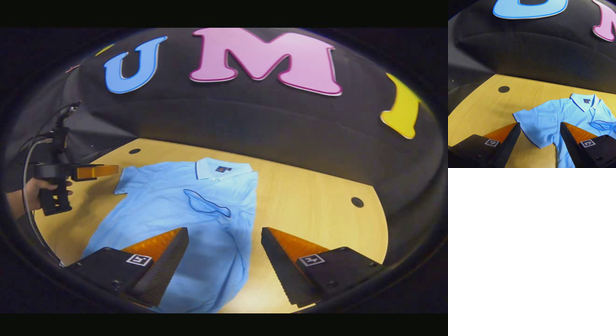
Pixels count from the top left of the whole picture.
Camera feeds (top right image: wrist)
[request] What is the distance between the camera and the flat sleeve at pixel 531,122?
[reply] From the viewpoint of this photo, the flat sleeve at pixel 531,122 is 21.9 centimetres away.
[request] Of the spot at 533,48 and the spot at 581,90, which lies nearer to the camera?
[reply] Between the spot at 533,48 and the spot at 581,90, the lens is nearest to the spot at 533,48.
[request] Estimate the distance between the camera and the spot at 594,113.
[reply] In camera coordinates, the spot at 594,113 has a depth of 24.4 centimetres.
